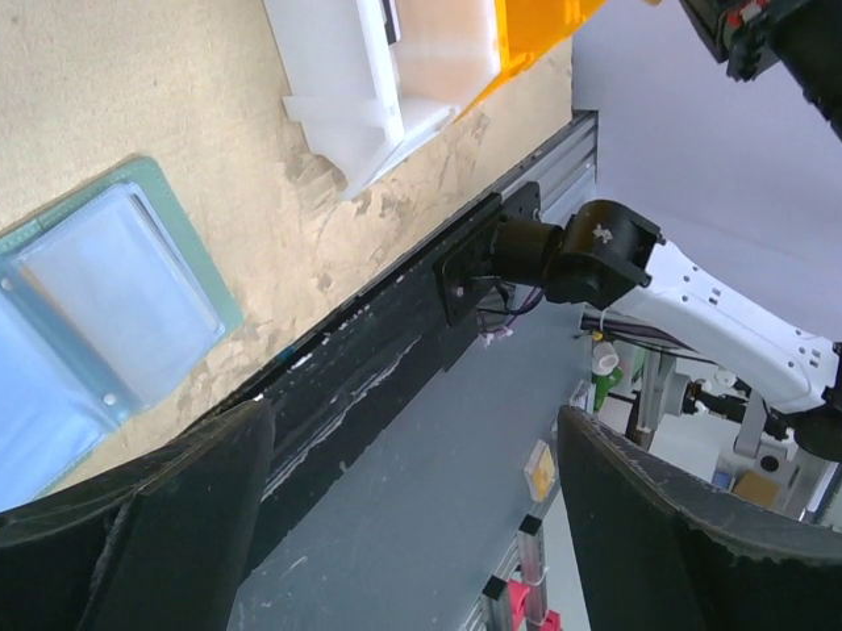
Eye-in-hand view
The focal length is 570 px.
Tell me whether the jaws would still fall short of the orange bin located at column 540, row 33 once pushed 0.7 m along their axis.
nope
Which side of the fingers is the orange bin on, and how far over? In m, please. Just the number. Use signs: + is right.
+0.086
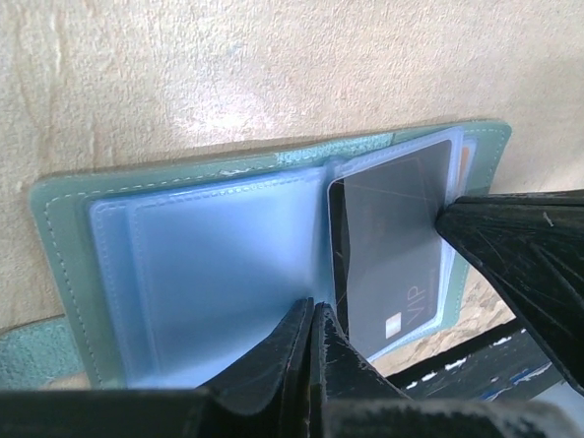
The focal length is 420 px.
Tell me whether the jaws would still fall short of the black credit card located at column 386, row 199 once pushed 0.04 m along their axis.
nope
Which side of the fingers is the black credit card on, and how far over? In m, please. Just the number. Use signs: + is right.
+0.025
